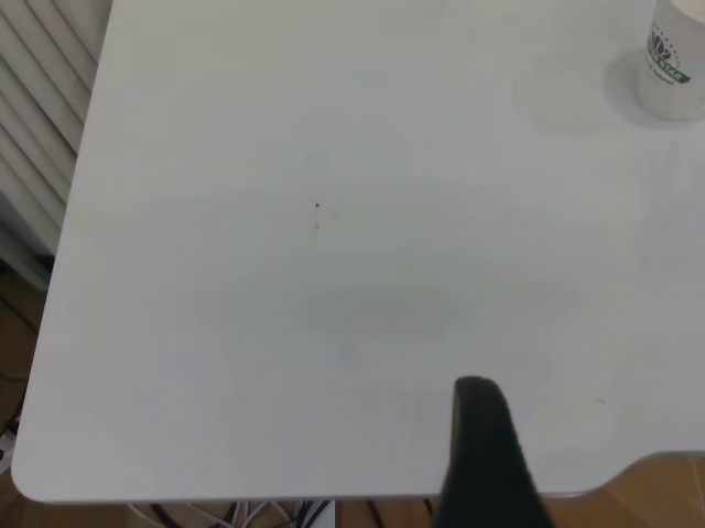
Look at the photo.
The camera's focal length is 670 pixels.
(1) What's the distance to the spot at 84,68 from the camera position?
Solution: 80 cm
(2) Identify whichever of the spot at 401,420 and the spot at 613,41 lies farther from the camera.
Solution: The spot at 613,41
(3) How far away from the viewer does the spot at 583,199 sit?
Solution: 54 cm
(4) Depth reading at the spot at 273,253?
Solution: 53 cm
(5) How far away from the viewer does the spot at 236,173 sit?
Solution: 57 cm
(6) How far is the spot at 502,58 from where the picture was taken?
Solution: 61 cm
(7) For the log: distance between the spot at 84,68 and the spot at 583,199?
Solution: 59 cm
